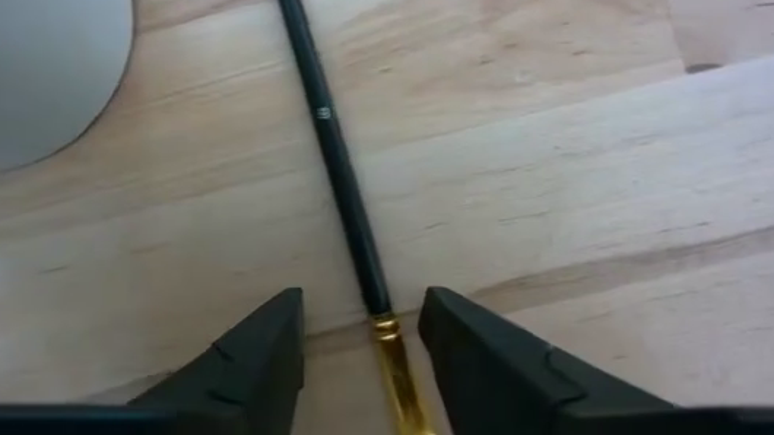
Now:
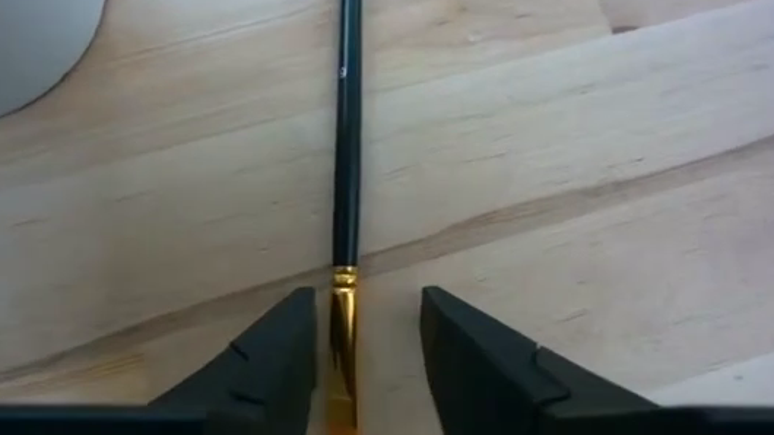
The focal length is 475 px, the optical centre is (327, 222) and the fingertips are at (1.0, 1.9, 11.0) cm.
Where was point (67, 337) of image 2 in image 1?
[107, 377]
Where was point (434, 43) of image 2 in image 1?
[475, 85]
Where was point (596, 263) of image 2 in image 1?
[639, 337]
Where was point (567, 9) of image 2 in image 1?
[635, 44]
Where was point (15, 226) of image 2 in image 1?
[51, 271]
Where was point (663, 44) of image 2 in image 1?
[747, 86]
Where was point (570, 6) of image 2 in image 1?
[638, 40]
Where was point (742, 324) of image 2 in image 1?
out of view
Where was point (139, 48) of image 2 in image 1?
[166, 91]
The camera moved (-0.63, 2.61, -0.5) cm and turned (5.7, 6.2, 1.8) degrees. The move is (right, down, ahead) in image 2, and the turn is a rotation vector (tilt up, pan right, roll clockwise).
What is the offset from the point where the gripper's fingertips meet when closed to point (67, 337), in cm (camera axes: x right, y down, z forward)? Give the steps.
Same point in image 1: (107, 377)
Lens distortion: small
Without the rotation = (107, 377) rotated by (-5.7, -6.2, -1.8) degrees = (37, 451)
Disparity in y = 451 - 337 = 114 px
Pixels from centre = 451 - 222 = 229 px
Depth = (focal length * move down - pixels from centre * move ahead) / disparity = (475 * 2.61 - 229 * (-0.5)) / 114 = (1239.75 - (-114.5)) / 114 = 1354.25 / 114 = 11.9 cm
Right of the camera = (x - centre x) * depth / focal length = (67 - 327) * 11.9 / 475 = -6.5 cm
Down from the camera = (y - centre y) * depth / focal length = (337 - 222) * 11.9 / 475 = 2.9 cm
Offset = (right, down, depth) - fingertips = (-6.5, 2.9, 11.9) - (1.0, 1.9, 11.0) = (-7.5, 1.0, 0.9) cm
Between the fingers? no
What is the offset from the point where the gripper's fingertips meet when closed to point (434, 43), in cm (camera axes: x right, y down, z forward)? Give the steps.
Same point in image 1: (475, 85)
Lens distortion: small
Without the rotation = (475, 85) rotated by (-5.7, -6.2, -1.8) degrees = (414, 134)
Disparity in y = 134 - 43 = 91 px
Pixels from centre = 134 - 222 = -88 px
Depth = (focal length * move down - pixels from centre * move ahead) / disparity = (475 * 2.61 - (-88) * (-0.5)) / 91 = (1239.75 - 44) / 91 = 1195.75 / 91 = 13.1 cm
Right of the camera = (x - centre x) * depth / focal length = (434 - 327) * 13.1 / 475 = 3.0 cm
Down from the camera = (y - centre y) * depth / focal length = (43 - 222) * 13.1 / 475 = -4.9 cm
Offset = (right, down, depth) - fingertips = (3.0, -4.9, 13.1) - (1.0, 1.9, 11.0) = (2.0, -6.8, 2.1) cm
Between the fingers? no
